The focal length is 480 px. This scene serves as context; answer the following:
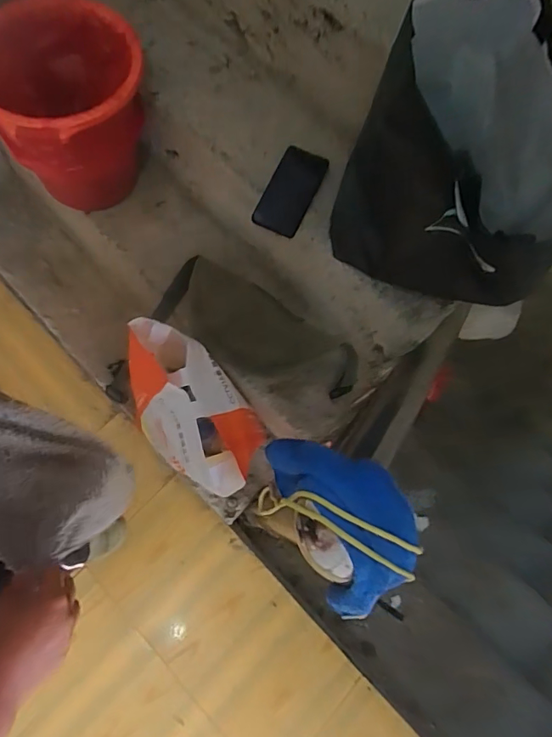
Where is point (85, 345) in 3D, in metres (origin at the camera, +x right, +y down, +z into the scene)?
(-0.467, -0.057, 1.120)

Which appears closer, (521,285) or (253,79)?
(521,285)

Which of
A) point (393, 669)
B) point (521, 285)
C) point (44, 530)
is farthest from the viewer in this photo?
point (393, 669)

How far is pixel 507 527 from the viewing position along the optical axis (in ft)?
5.892

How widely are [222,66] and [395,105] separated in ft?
1.751

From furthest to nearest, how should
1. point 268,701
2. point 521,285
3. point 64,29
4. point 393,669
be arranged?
1. point 393,669
2. point 268,701
3. point 64,29
4. point 521,285

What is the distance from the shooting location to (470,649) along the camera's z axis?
1274mm

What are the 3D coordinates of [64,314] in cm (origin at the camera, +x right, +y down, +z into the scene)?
(-51.8, -13.1, 111.2)

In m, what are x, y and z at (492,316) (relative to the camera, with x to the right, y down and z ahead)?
(0.664, -0.165, 1.532)

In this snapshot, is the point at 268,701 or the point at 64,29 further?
the point at 268,701

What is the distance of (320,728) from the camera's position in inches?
41.99

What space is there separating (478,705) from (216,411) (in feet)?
3.621

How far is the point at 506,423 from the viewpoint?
2289 millimetres

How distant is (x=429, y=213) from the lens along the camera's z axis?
598 millimetres

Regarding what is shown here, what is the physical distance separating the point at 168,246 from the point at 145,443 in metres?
0.505

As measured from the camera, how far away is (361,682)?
1102 millimetres

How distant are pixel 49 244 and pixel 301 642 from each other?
1.134 metres

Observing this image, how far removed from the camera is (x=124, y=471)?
2.526ft

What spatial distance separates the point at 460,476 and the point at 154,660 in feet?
4.476

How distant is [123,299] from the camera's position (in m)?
1.142

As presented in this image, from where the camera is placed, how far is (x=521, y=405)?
236.9 centimetres

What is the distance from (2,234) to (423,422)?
1.694m

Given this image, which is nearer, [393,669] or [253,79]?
[253,79]
